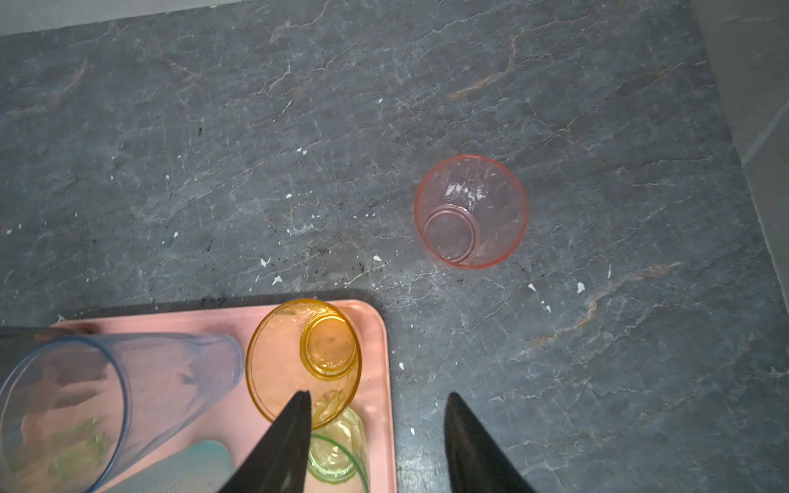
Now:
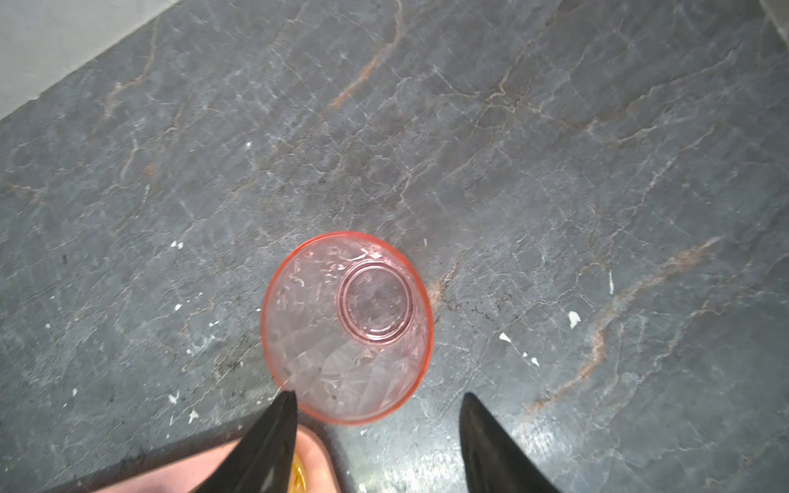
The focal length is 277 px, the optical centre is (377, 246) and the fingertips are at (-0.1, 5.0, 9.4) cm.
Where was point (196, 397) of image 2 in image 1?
[284, 266]
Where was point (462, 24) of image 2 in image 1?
[552, 78]
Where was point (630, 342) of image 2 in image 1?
[613, 312]
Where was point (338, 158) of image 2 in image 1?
[445, 132]
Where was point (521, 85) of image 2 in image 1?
[581, 130]
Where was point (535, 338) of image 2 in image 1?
[552, 293]
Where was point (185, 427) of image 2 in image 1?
[267, 287]
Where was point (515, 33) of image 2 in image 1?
[585, 97]
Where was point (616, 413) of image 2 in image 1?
[594, 356]
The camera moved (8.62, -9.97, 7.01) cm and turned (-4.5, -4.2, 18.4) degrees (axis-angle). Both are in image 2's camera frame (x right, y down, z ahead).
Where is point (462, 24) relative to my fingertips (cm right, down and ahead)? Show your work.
In image 1: (552, 78)
Lens distortion: small, but non-square pixels can throw off triangulation
Depth ≈ 21.9 cm
Right of the camera ≈ 6.8 cm
Down from the camera ≈ -16.5 cm
From the fingertips = (right, down, depth) - fingertips = (6.8, -16.5, 21.9) - (-0.1, 5.0, 9.4) = (6.9, -21.5, 12.5) cm
Between the fingers? no
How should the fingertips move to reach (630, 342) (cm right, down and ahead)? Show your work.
In image 1: (613, 312)
Lens distortion: small
Corrected for the turn = (613, 312) rotated by (4.5, 4.2, -18.4) degrees = (655, 208)
Disparity in y = 208 - 342 = -134 px
Pixels from centre = 208 - 246 = -38 px
Depth = (focal length * move down - pixels from centre * move ahead) / disparity = (277 * (-9.97) - (-38) * 7.01) / (-134) = (-2761.69 - (-266.38)) / (-134) = -2495.31 / (-134) = 18.6 cm
Right of the camera ≈ 17.1 cm
Down from the camera ≈ 6.0 cm
From the fingertips = (right, down, depth) - fingertips = (17.1, 6.0, 18.6) - (-0.1, 5.0, 9.4) = (17.2, 1.0, 9.2) cm
Between the fingers? no
